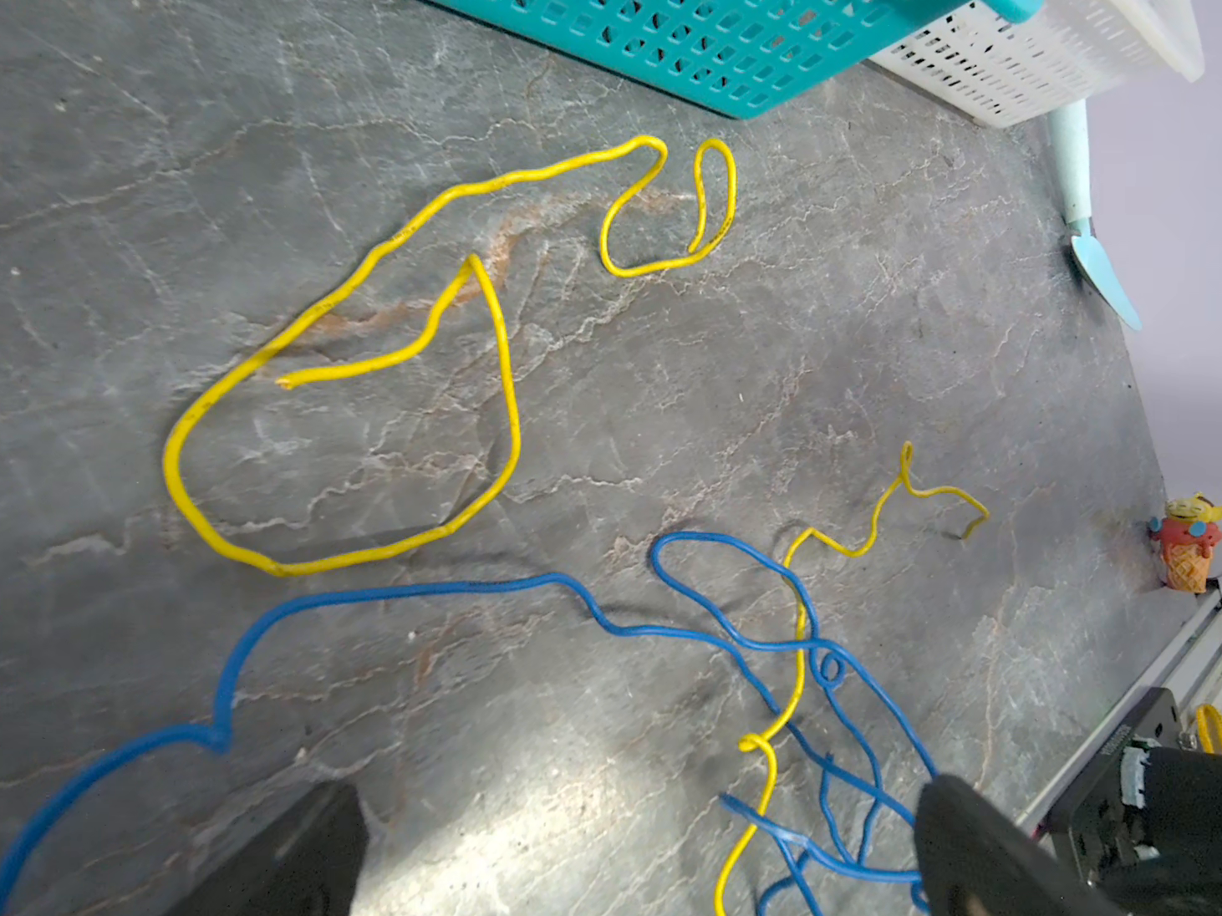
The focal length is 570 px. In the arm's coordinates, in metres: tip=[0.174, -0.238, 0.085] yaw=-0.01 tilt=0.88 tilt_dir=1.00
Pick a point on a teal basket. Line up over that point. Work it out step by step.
Teal basket: at (731, 53)
Spot straight below the gripper: (475, 755)
Error right in the picture ≈ 0.067 m
Error up in the picture ≈ 0.225 m
Picture right, in the arm's axes = (cos(yaw), sin(yaw)) = (cos(-0.01), sin(-0.01)) = (1.000, -0.010)
Picture up, in the arm's axes = (-sin(yaw), cos(yaw)) = (0.010, 1.000)
Move = error right · picture right + error up · picture up = 0.067 · (1.000, -0.010) + 0.225 · (0.010, 1.000) = (0.069, 0.224) m
New position = tip + move = (0.174, -0.238) + (0.069, 0.224) = (0.243, -0.014) m
Length of the move = √(0.069² + 0.224²) = 0.234 m
Already lined up (within 0.02 m)? 0.234 ≥ 0.02, so no
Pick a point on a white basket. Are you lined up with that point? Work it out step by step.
White basket: at (1005, 71)
Spot straight below the gripper: (475, 755)
Error right in the picture ≈ 0.279 m
Error up in the picture ≈ 0.336 m
Picture right, in the arm's axes = (cos(yaw), sin(yaw)) = (cos(-0.01), sin(-0.01)) = (1.000, -0.010)
Picture up, in the arm's axes = (-sin(yaw), cos(yaw)) = (0.010, 1.000)
Move = error right · picture right + error up · picture up = 0.279 · (1.000, -0.010) + 0.336 · (0.010, 1.000) = (0.282, 0.333) m
New position = tip + move = (0.174, -0.238) + (0.282, 0.333) = (0.456, 0.095) m
Length of the move = √(0.282² + 0.333²) = 0.436 m
Lined up (within 0.02 m)? 0.436 ≥ 0.02, so no
